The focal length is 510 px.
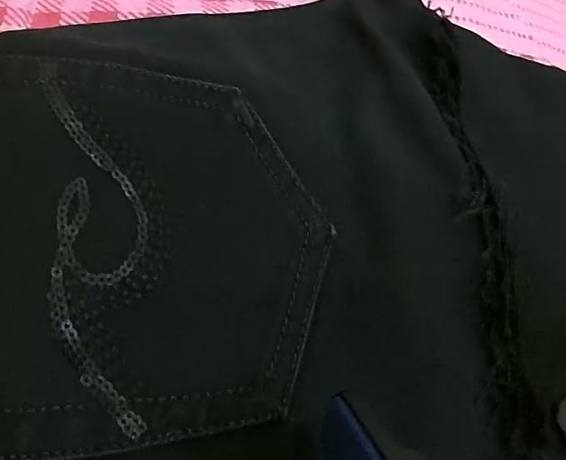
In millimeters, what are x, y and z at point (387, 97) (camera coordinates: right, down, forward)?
(43, -52, 197)

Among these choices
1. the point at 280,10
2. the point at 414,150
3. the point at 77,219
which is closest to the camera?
the point at 77,219

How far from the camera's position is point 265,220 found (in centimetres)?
15.3

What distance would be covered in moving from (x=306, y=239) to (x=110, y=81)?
78 mm

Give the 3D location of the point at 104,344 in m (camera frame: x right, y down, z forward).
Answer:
(-0.043, 0.029, 0.119)

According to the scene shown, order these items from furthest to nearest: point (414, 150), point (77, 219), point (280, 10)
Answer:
1. point (280, 10)
2. point (414, 150)
3. point (77, 219)

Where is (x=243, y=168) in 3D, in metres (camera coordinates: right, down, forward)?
(-0.012, -0.019, 0.157)

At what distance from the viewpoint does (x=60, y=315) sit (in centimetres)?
11.6

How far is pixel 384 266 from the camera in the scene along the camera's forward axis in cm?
16.1

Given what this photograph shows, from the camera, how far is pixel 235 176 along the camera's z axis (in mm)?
154

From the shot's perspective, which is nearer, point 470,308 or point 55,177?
point 55,177

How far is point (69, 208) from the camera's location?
0.127m

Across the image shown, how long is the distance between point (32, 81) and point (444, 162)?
0.148m

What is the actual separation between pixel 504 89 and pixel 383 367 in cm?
15.7

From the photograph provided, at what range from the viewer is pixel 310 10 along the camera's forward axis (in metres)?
0.215

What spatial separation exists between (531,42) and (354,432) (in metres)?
0.309

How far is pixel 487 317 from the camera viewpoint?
16.6cm

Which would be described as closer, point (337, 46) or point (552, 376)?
point (552, 376)

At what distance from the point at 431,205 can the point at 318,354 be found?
72 mm

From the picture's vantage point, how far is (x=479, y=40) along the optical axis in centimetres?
23.8

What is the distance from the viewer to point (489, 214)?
187mm

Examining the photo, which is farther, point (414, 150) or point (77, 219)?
point (414, 150)

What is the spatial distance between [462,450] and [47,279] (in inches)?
5.15
